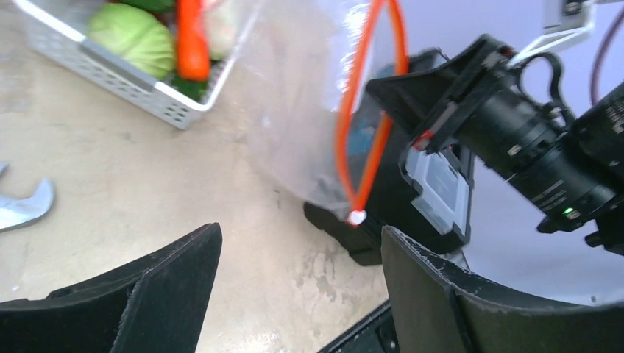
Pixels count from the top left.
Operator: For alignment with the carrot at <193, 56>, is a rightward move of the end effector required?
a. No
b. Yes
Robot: a.
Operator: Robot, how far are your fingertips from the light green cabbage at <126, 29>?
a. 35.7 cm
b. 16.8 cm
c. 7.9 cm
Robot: a.
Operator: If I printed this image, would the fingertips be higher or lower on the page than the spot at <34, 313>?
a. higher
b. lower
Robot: a.
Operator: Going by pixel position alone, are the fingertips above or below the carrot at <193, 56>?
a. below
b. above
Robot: a.
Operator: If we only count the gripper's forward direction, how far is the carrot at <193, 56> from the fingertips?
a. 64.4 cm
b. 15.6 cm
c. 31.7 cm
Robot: c.
